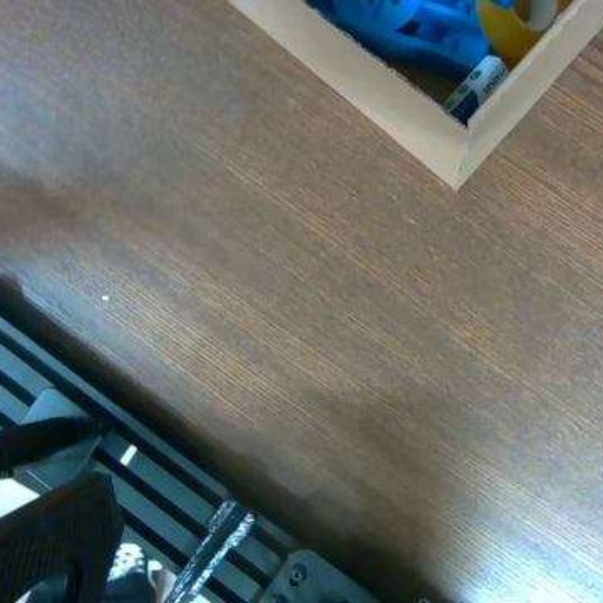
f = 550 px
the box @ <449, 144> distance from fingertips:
20.3 cm
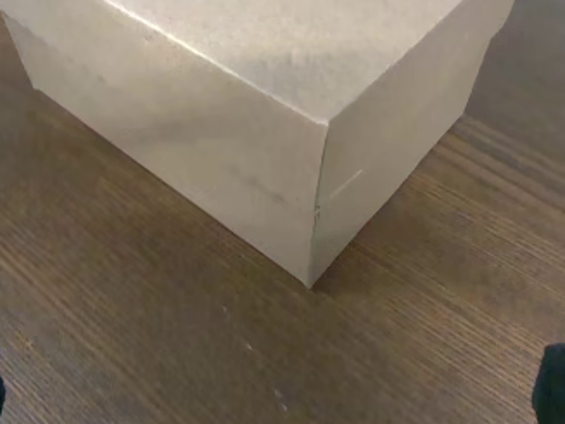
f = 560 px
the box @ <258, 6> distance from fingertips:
12.8 cm
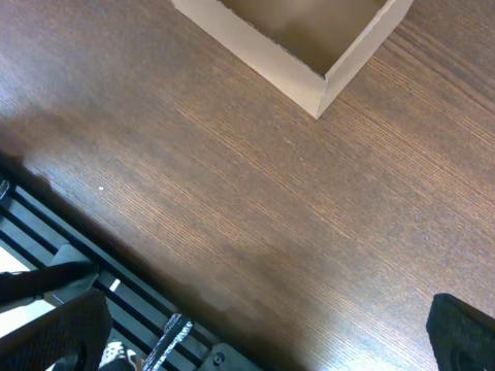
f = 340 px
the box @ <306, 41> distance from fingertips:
30.5 cm
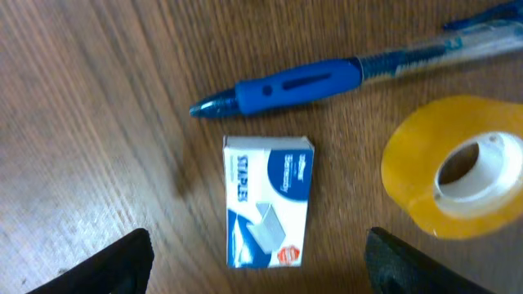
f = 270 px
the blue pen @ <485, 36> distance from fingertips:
10.5 cm
